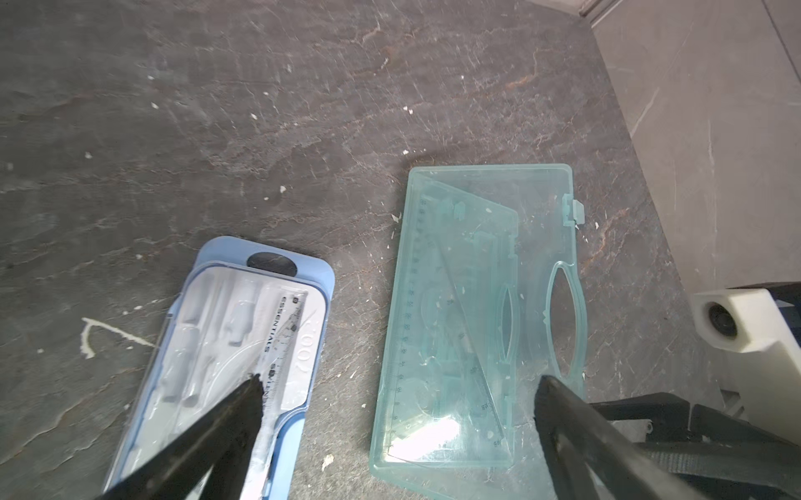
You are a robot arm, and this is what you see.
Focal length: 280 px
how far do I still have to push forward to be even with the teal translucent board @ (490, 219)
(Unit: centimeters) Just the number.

25.4

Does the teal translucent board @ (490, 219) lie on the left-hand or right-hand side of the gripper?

right

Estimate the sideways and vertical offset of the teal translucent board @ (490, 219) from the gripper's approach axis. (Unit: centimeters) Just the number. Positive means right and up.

(11.2, -4.7)

